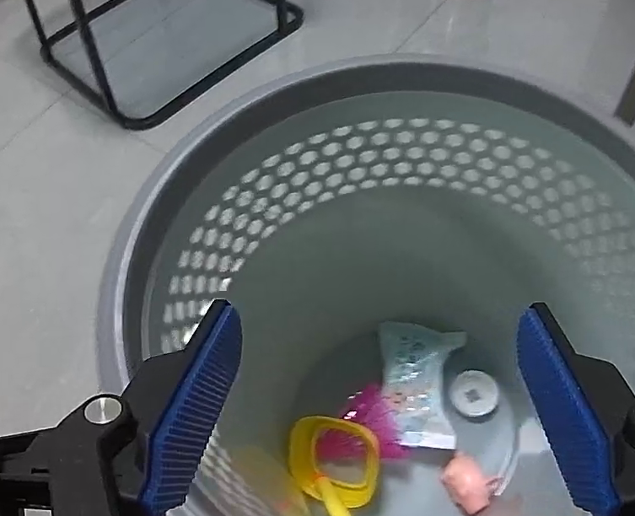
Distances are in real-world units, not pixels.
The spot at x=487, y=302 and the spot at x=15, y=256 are 41.9 in apart.
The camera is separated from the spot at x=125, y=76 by 53.4 in.
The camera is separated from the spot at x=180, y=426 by 3.4 in.
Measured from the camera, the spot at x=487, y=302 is 14.8 in away.
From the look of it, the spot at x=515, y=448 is 14.8 in from the camera.
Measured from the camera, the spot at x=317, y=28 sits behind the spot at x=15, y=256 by 16.0 in.
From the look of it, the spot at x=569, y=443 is 3.2 in from the camera.
